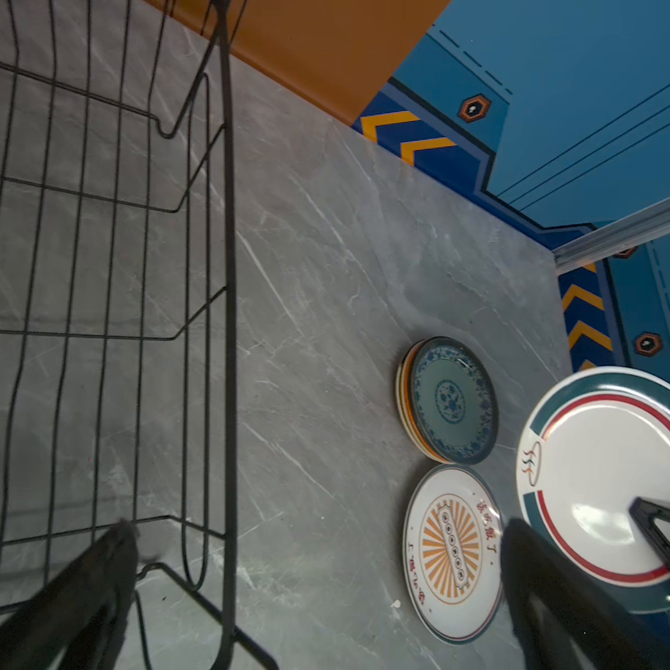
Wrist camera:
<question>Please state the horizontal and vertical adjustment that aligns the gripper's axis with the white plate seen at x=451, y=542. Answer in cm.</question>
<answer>Move 16.4 centimeters to the right and 33.6 centimeters down.</answer>
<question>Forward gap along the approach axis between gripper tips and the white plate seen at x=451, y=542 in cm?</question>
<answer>Approximately 23.7 centimeters.</answer>
